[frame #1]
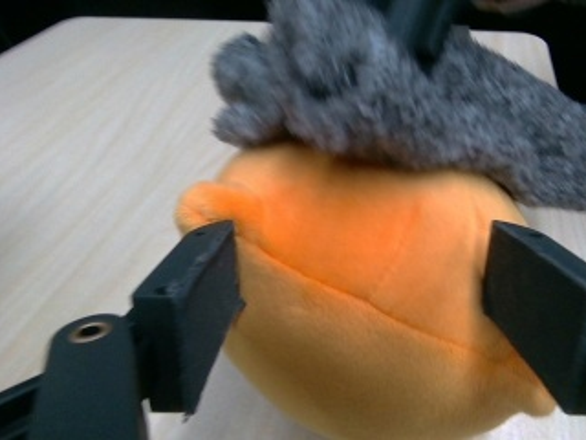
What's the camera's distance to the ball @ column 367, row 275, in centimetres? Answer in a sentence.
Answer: Looking through the camera, the ball @ column 367, row 275 is about 10.2 centimeters away.
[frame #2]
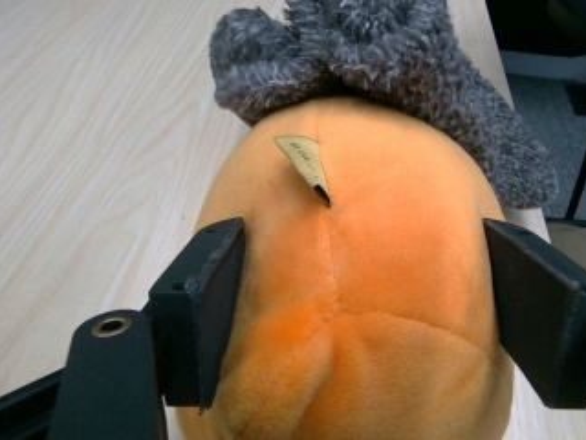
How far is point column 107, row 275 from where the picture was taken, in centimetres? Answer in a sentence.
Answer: From the lens, point column 107, row 275 is about 22.2 centimeters away.
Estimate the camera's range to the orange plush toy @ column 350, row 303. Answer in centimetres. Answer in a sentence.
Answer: The depth at the orange plush toy @ column 350, row 303 is 7.6 centimeters.
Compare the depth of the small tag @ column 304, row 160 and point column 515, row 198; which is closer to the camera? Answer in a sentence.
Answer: In the comparison between the small tag @ column 304, row 160 and point column 515, row 198, the closer to the camera is the small tag @ column 304, row 160.
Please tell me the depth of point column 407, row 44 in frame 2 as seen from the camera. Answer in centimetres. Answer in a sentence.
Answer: The camera sees point column 407, row 44 in frame 2 at a depth of 9.7 centimeters.
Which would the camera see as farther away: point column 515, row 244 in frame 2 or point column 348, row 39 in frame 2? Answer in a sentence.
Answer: Checking point column 515, row 244 in frame 2 against point column 348, row 39 in frame 2, the farther from the camera turns out to be point column 348, row 39 in frame 2.
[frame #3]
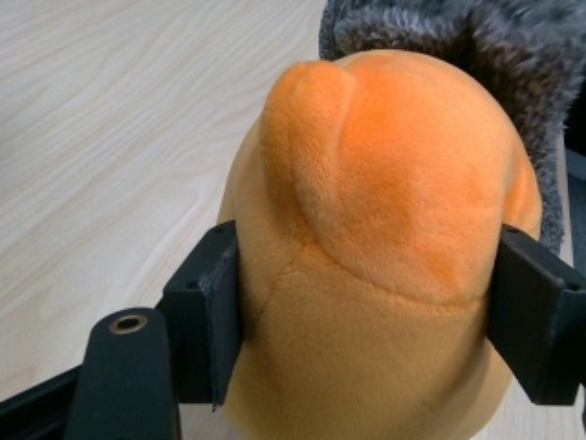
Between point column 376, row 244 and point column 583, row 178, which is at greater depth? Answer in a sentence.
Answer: Of the two, point column 376, row 244 and point column 583, row 178, the farther is point column 583, row 178.
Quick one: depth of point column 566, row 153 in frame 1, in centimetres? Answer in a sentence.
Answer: Point column 566, row 153 in frame 1 appears at a camera distance of 11.9 centimeters.
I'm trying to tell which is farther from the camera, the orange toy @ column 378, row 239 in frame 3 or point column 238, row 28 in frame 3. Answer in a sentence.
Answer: Seen from the camera, of the orange toy @ column 378, row 239 in frame 3 and point column 238, row 28 in frame 3 the further one is point column 238, row 28 in frame 3.
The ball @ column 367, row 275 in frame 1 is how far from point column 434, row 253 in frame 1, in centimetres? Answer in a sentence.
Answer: The segment joining point column 434, row 253 in frame 1 and the ball @ column 367, row 275 in frame 1 has a length of 2.0 centimeters.
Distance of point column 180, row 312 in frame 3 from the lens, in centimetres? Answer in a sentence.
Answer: Point column 180, row 312 in frame 3 has a depth from the camera of 7.1 centimeters.
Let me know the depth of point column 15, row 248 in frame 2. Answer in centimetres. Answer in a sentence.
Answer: From the lens, point column 15, row 248 in frame 2 is about 24.2 centimeters away.
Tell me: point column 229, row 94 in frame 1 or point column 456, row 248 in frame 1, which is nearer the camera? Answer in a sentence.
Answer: Of point column 229, row 94 in frame 1 and point column 456, row 248 in frame 1, the lower depth value goes to point column 456, row 248 in frame 1.
